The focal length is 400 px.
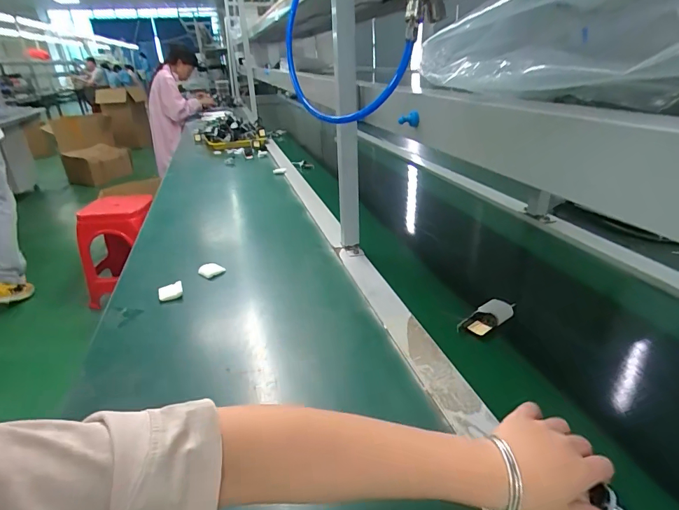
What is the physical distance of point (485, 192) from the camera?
938 millimetres

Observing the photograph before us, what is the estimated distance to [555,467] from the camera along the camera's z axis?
303mm

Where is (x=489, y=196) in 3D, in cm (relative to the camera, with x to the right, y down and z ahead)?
(35.5, -13.8, 93.4)

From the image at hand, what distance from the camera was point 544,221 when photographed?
2.774 ft

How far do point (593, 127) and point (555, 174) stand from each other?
0.304ft

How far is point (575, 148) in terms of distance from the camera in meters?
0.542

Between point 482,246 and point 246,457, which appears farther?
point 482,246

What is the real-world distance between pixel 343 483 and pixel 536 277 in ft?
2.813

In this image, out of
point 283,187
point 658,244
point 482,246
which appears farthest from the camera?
point 283,187

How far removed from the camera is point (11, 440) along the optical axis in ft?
0.664

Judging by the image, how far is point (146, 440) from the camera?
0.235m

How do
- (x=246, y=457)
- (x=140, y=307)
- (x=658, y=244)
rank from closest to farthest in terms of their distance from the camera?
(x=246, y=457), (x=140, y=307), (x=658, y=244)

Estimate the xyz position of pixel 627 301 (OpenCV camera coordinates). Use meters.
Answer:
(0.600, 0.097, 0.825)

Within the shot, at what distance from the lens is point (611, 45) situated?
339 millimetres

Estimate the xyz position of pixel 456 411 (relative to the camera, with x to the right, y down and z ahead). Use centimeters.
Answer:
(12.4, 16.6, 41.9)

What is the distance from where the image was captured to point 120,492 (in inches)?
8.25

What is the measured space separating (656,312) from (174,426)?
0.909 meters

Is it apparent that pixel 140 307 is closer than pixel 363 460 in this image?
No

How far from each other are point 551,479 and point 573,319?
798mm

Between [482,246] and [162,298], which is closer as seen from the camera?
[162,298]

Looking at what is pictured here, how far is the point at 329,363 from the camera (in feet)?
1.671

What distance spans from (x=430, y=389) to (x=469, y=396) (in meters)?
0.042

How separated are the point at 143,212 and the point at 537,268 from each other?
1547 millimetres
